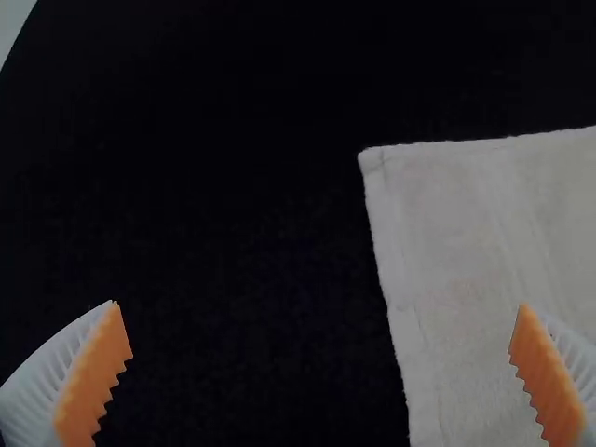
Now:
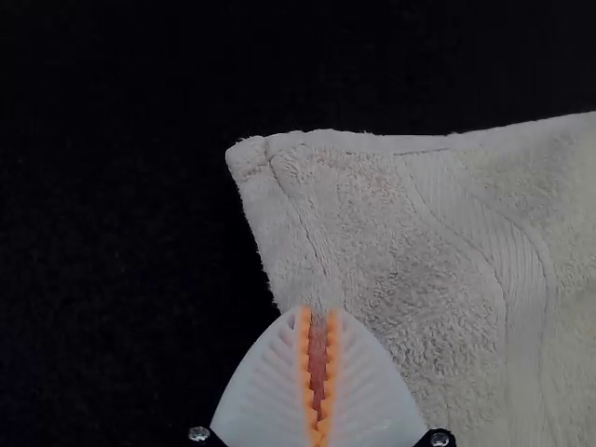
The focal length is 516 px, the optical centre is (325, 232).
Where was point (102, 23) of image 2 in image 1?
[263, 68]
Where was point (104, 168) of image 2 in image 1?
[271, 166]
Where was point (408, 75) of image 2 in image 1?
[481, 111]
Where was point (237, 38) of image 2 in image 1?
[362, 84]
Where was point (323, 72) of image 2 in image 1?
[422, 109]
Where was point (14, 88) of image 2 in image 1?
[197, 110]
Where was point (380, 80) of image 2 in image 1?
[461, 115]
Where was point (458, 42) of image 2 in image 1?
[523, 85]
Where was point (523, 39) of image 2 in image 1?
[576, 80]
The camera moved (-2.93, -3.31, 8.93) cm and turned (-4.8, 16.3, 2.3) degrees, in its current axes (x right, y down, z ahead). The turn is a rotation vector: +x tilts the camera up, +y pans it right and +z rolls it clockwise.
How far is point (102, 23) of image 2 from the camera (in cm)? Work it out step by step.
Same point in image 1: (263, 68)
Lens distortion: too large to triangulate
Estimated depth ≈ 20.3 cm
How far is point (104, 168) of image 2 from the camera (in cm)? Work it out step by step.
Same point in image 1: (271, 166)
Lens distortion: too large to triangulate
Estimated depth ≈ 16.7 cm
